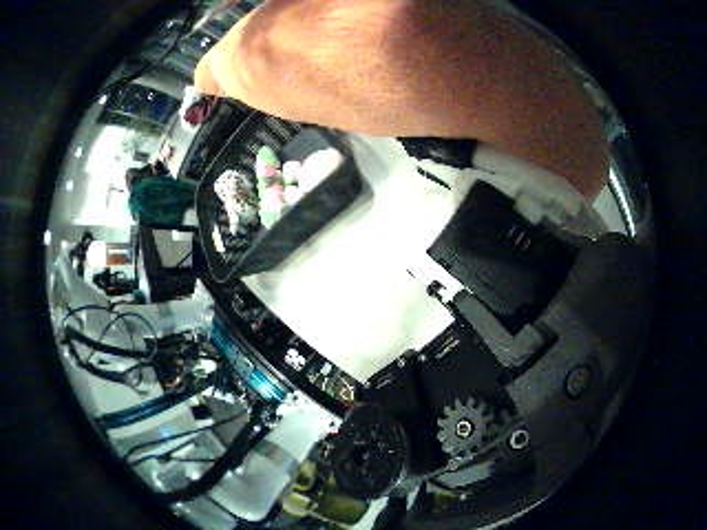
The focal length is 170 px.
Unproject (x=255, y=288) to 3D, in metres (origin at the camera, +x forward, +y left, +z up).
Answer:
(0.425, 0.271, -0.078)

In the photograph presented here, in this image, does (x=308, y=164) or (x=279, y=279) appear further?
(x=279, y=279)

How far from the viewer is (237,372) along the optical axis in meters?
0.384

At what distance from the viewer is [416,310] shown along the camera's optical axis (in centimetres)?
30.0

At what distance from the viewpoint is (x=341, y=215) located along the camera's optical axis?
346mm

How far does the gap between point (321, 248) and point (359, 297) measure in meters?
0.133

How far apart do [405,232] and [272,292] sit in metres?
0.352

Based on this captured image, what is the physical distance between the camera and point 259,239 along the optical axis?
0.779ft

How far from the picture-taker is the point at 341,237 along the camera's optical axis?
1.134ft

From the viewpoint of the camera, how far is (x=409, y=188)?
301 millimetres

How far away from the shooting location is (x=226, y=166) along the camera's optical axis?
0.332m

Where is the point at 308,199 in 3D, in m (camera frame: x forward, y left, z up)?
(0.226, 0.062, 0.088)

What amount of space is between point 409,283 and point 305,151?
40.1 cm

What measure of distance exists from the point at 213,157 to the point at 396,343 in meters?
2.447

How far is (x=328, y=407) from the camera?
11.90 inches

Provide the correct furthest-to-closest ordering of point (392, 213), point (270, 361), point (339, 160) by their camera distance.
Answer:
point (270, 361) > point (392, 213) > point (339, 160)

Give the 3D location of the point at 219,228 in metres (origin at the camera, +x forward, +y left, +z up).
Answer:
(0.357, 0.343, 0.084)

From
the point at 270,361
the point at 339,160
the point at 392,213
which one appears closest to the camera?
the point at 339,160

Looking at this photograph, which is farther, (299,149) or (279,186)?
(299,149)

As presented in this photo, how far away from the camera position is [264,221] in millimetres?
321

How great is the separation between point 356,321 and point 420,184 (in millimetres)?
309

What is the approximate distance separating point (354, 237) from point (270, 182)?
206mm
